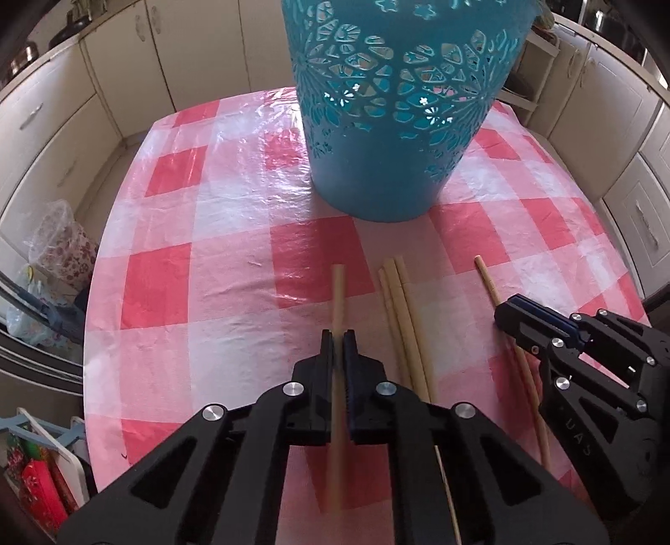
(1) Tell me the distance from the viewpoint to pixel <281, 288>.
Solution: Its depth is about 14.0 cm.
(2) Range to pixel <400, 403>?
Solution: Somewhere near 7.2 cm.
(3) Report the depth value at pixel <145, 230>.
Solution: 15.2 cm from the camera.
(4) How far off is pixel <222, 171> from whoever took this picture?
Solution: About 18.2 cm.
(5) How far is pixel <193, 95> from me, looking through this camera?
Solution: Its depth is about 77.4 cm.
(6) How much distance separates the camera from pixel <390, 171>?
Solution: About 12.4 cm.
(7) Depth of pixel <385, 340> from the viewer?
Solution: Looks like 12.9 cm.
